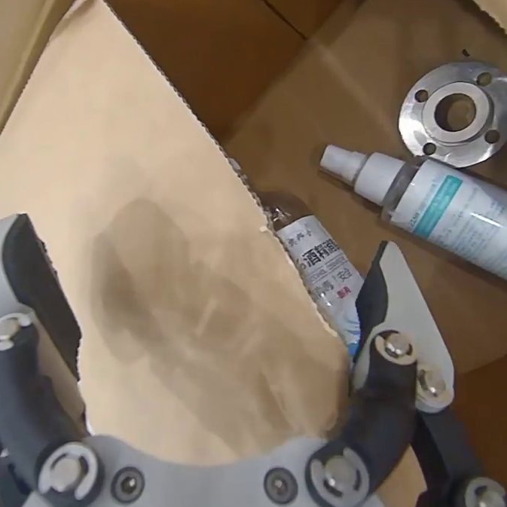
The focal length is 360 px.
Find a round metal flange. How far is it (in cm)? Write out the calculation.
Position in the image: (424, 129)
Edge pixels: (445, 163), (473, 60)
Span in pixels = √((473 − 445)² + (163 − 60)²) = 107 px
Actual span ≈ 5.6 cm
Depth = focal length × actual span / span in pixels = 360 × 5.6 / 107 = 18.8 cm
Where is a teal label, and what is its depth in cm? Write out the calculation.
Position in the image: (451, 182)
Edge pixels: (419, 236), (455, 177)
Span in pixels = √((455 − 419)² + (236 − 177)²) = 69 px
Actual span ≈ 3.6 cm
Depth = focal length × actual span / span in pixels = 360 × 3.6 / 69 = 18.8 cm
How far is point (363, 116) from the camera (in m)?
0.222
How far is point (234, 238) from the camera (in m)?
0.106
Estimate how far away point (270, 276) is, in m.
0.100
